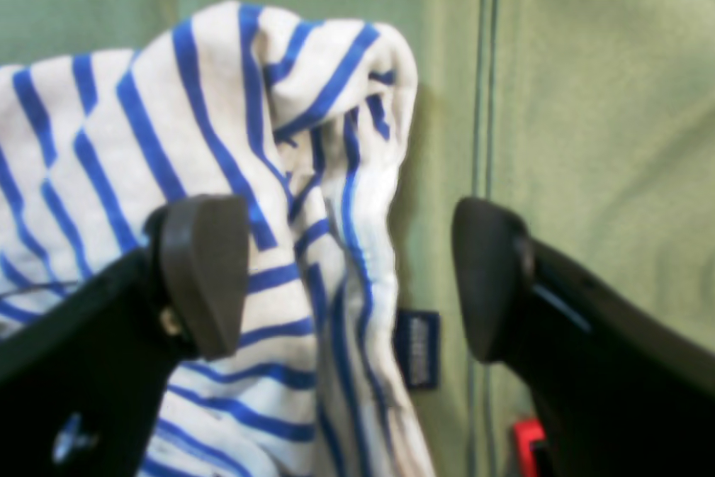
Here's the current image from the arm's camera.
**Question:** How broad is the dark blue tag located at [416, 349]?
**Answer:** 1.8 centimeters

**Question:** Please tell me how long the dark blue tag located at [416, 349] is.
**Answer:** 3.1 centimeters

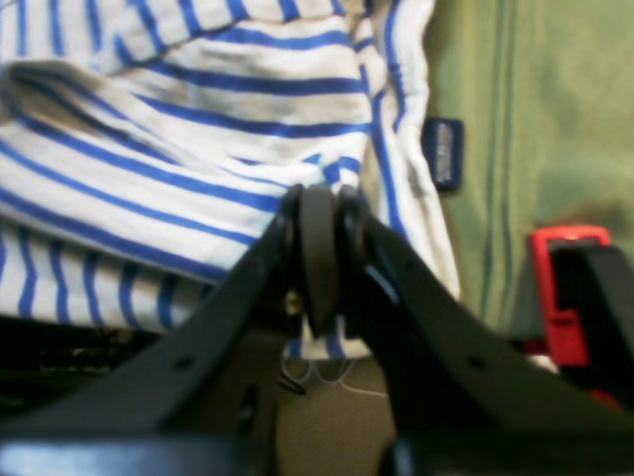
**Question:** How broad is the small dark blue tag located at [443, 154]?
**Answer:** 1.8 centimeters

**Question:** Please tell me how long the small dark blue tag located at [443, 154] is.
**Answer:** 3.4 centimeters

